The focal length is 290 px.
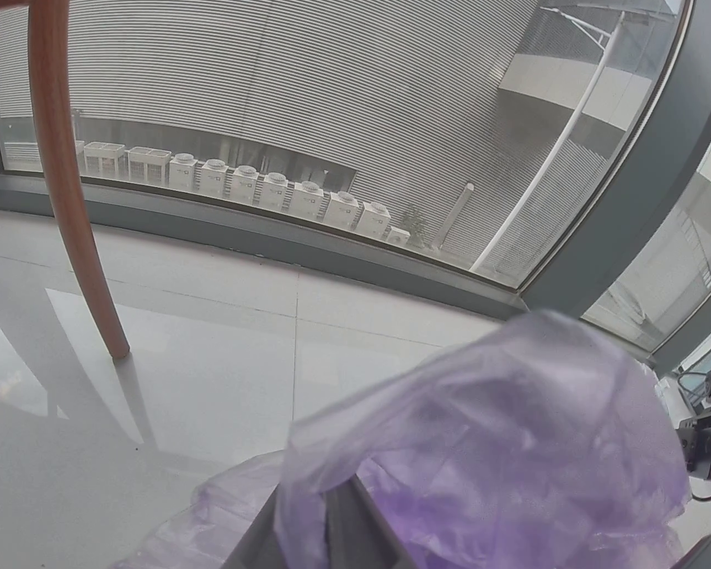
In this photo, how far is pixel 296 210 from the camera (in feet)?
1.907

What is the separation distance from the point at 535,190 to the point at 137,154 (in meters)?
0.851

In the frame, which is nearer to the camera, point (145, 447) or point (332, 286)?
point (145, 447)

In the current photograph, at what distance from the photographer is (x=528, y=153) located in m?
0.554

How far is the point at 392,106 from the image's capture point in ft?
1.583

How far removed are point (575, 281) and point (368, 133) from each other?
0.603m

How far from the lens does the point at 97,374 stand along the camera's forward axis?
249mm

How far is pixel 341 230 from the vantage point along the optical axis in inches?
24.42

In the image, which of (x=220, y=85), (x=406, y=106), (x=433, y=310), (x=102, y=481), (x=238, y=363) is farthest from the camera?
(x=433, y=310)

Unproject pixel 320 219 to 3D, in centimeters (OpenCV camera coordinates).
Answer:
(-7.2, -13.8, 60.2)

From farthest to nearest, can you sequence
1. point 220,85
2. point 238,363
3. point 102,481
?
1. point 220,85
2. point 238,363
3. point 102,481

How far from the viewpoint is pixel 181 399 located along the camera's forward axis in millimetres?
281

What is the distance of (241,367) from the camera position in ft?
1.145

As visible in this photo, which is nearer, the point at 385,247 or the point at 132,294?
the point at 132,294

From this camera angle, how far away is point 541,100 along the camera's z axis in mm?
481

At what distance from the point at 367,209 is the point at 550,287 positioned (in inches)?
20.92

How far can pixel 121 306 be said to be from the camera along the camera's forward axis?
330 mm

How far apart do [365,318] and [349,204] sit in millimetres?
240

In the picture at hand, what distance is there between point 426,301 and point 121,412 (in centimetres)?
60.4

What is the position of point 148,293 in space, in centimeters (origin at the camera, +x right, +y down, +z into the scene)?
(-31.2, 0.8, 36.8)

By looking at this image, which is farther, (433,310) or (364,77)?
(433,310)

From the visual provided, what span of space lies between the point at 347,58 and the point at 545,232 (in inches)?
24.04

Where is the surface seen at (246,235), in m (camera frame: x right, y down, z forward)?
(-0.199, -0.094, 0.505)
